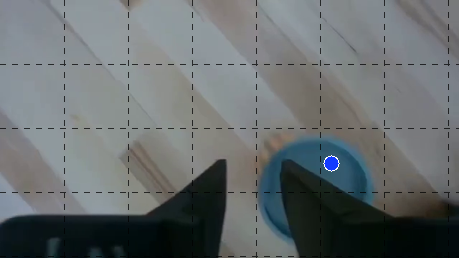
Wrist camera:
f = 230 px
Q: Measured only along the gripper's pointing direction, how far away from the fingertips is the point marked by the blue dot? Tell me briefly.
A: 6.4 centimetres more.
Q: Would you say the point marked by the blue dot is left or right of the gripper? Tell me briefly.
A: From what I can see, right.
